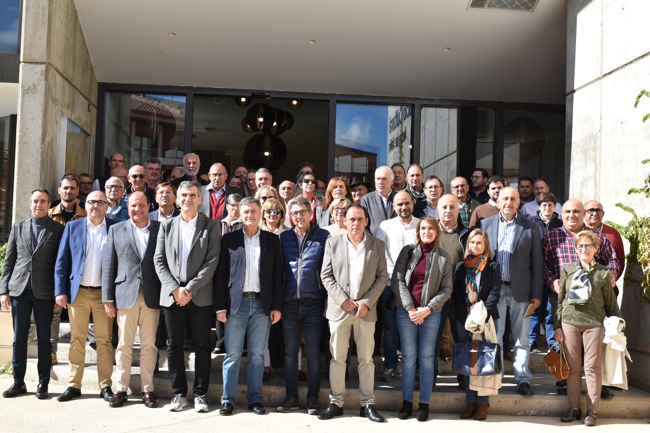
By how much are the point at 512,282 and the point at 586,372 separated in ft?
3.13

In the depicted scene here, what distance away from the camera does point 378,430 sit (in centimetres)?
444

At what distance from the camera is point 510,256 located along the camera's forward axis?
17.2 feet

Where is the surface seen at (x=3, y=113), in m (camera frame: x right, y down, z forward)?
(-4.93, -1.57, 8.78)

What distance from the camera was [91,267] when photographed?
5148mm

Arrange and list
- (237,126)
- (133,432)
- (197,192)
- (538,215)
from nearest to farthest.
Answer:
(133,432) → (197,192) → (538,215) → (237,126)

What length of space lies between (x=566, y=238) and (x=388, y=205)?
1.75 meters

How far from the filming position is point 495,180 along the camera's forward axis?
21.2 ft

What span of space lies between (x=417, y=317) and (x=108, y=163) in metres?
6.21

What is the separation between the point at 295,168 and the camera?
1661cm

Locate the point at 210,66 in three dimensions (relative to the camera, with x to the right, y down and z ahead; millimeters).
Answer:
(-1760, -2317, 8805)

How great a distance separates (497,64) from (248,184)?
4296mm

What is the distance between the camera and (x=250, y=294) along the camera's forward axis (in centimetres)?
484

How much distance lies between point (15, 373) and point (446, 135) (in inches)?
281

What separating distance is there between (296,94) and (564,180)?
4.55 metres

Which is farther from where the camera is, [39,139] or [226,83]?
[226,83]

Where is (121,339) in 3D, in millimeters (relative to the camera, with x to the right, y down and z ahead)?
(-1772, 1071, 4984)

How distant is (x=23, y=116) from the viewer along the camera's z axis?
6.73 meters

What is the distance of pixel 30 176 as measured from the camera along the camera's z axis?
6715 millimetres

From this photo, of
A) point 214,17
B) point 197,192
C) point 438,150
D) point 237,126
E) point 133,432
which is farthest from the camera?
point 237,126

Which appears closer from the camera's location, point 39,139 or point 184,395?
point 184,395

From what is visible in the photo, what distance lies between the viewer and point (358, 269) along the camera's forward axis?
4836 mm

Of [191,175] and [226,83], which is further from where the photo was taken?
[226,83]
